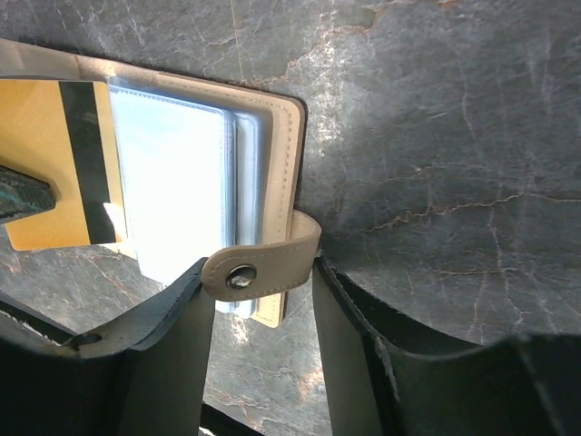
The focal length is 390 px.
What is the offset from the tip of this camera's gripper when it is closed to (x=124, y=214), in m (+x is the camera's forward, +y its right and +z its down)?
(0.034, -0.070, -0.019)

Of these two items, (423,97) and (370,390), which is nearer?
(370,390)

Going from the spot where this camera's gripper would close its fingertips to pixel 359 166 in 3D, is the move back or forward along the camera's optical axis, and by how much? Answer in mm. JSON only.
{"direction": "back", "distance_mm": 23}

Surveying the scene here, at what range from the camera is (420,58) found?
104 millimetres

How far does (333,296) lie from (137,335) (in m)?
0.049

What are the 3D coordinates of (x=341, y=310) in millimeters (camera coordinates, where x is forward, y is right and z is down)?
(92, 12, 21)

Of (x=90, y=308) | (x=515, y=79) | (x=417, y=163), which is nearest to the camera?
(x=515, y=79)

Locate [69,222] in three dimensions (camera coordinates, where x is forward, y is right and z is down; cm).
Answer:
(18.4, -10.8, 0.2)

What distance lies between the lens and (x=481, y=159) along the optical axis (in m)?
0.108

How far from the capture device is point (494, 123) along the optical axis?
0.103m

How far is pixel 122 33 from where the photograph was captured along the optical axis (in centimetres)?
14.5

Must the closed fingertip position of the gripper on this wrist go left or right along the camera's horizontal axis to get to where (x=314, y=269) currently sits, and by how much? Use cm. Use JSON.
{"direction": "right", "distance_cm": 1.8}

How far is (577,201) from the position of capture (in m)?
0.103

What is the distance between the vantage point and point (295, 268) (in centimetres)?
13.6

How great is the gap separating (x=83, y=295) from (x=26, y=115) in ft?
0.525

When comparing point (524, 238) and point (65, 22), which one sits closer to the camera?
point (524, 238)

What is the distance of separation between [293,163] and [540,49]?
7.2 cm

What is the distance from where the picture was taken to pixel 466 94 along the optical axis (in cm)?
10.3

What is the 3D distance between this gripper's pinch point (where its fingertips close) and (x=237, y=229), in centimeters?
1.8

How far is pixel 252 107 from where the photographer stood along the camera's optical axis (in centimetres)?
13.1

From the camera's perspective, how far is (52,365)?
4.0cm

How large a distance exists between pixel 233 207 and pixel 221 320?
82 millimetres

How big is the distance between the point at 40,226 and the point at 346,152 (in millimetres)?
151

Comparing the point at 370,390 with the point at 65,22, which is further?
the point at 65,22

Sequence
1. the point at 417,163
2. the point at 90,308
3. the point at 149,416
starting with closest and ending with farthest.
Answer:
the point at 149,416 → the point at 417,163 → the point at 90,308

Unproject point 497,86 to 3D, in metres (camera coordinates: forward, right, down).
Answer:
(0.099, 0.051, -0.032)

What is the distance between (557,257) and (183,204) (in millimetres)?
126
